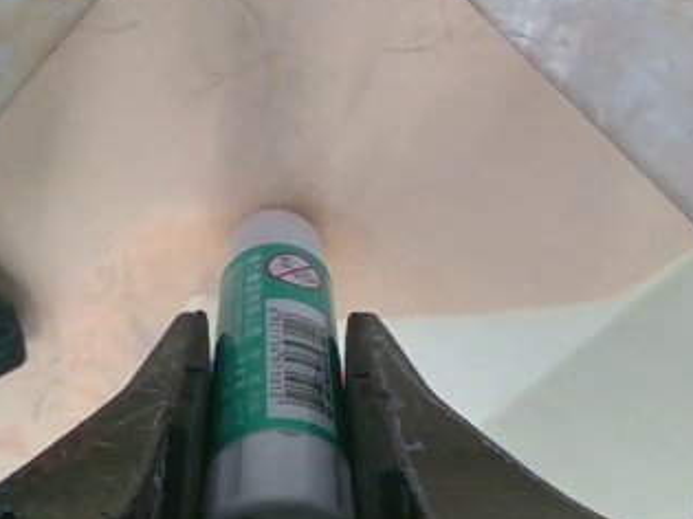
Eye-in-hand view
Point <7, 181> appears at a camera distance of 7 in.
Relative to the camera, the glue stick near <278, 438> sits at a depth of 5 in.
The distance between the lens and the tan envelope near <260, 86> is 6 in.
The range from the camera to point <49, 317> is 7 in.
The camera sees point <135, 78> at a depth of 6 in.
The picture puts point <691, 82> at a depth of 7 in.
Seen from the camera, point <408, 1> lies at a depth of 6 in.
